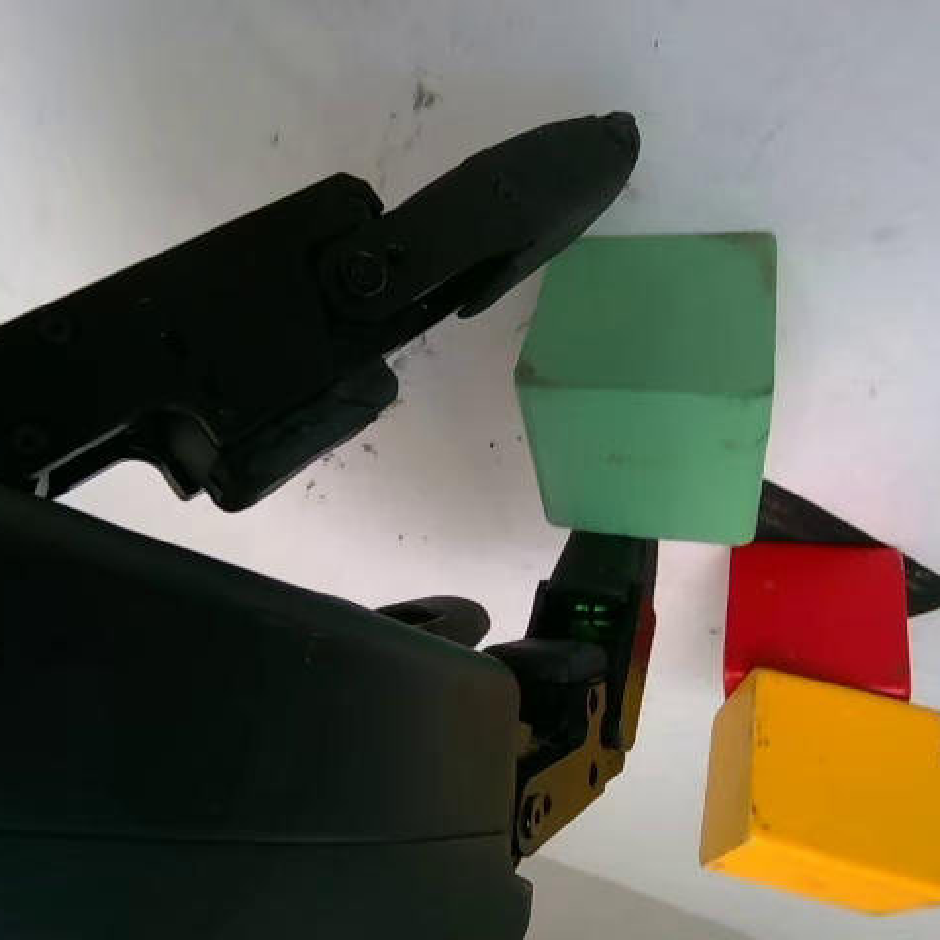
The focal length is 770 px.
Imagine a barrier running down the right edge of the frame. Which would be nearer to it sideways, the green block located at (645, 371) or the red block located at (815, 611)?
The red block.

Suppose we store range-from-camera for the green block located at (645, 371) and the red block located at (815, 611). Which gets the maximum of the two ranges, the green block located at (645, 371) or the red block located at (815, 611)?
The red block.

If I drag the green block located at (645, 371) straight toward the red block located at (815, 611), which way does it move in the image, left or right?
Right.

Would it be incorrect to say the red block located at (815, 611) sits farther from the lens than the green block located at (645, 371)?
No.

